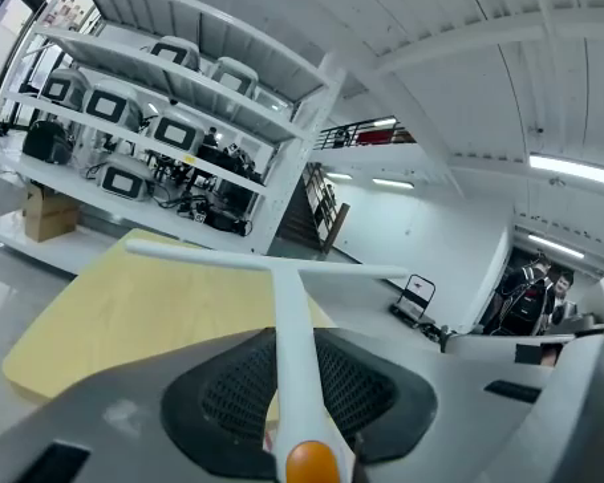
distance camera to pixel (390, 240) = 186.7 inches.
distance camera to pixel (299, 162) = 48.3 inches.
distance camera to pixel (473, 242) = 128.1 inches.
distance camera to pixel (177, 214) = 48.1 inches.
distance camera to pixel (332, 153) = 215.6 inches.
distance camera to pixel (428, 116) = 87.0 inches.
